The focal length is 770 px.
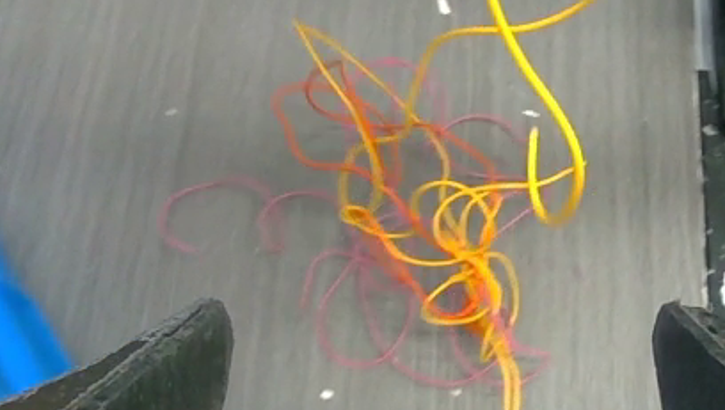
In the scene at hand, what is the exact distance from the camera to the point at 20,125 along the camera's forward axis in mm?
431

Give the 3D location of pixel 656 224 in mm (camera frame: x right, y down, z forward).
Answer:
(158, 10, 396)

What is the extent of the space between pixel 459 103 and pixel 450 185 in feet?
0.164

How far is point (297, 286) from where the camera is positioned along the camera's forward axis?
15.48 inches

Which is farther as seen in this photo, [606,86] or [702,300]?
[606,86]

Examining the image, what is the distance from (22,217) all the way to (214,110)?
0.357 feet

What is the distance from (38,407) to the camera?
0.098 meters

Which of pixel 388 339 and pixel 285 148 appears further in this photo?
pixel 285 148

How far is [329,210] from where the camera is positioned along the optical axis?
40.7 cm

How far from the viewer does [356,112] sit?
426 millimetres

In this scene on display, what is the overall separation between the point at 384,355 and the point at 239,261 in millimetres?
88

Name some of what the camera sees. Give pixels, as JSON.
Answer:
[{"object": "cables", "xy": [427, 242]}]

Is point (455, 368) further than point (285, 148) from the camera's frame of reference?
No

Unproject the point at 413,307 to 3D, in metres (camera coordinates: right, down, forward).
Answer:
(0.026, 0.052, 0.386)

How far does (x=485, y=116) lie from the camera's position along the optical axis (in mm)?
423

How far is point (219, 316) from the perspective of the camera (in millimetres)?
147

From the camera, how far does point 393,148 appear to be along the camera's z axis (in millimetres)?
418

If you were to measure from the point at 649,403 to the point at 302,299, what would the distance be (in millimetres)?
180
